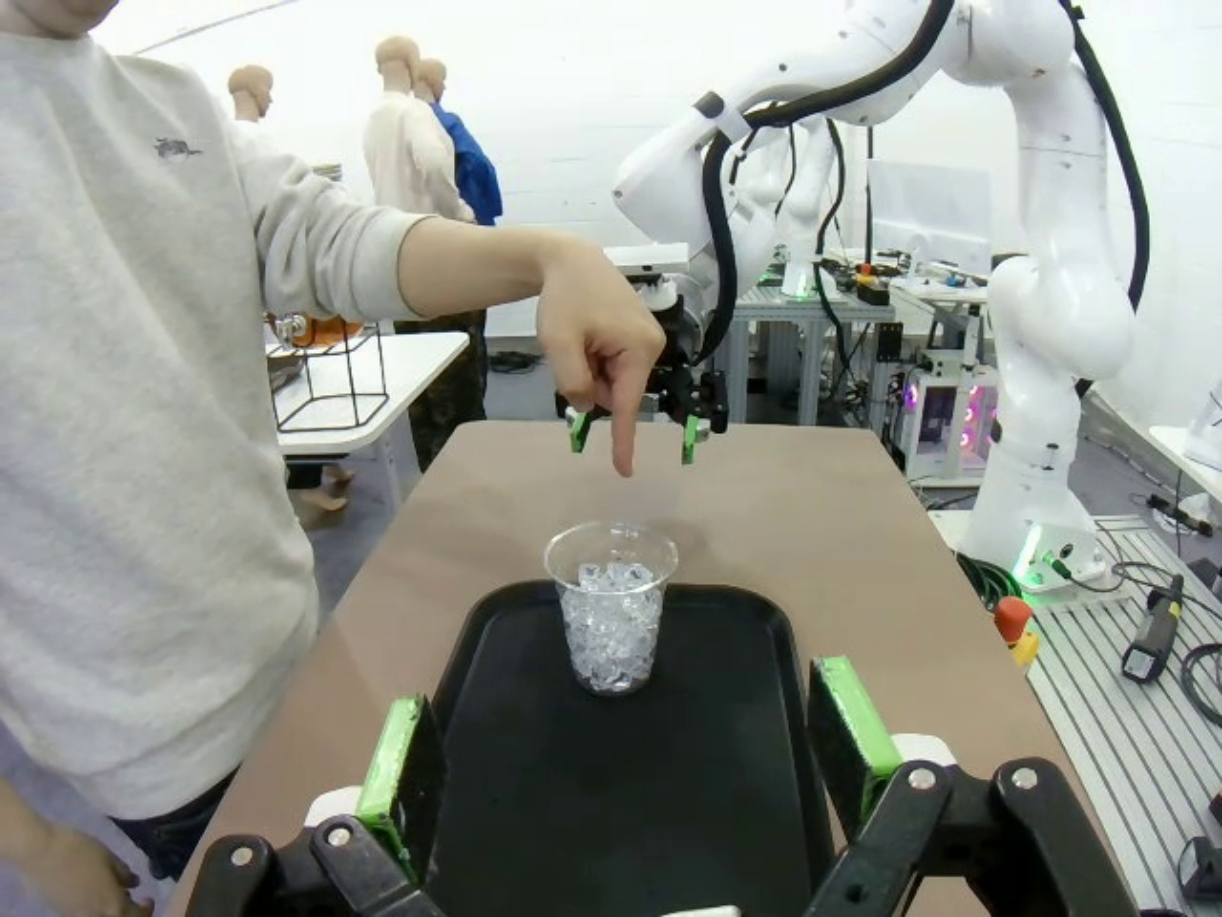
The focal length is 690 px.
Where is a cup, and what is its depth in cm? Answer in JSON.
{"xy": [613, 568], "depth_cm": 49.7}
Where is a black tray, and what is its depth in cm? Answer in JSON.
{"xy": [659, 801], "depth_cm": 41.1}
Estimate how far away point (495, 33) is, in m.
3.30
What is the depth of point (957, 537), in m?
0.90
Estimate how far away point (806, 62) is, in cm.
47.3
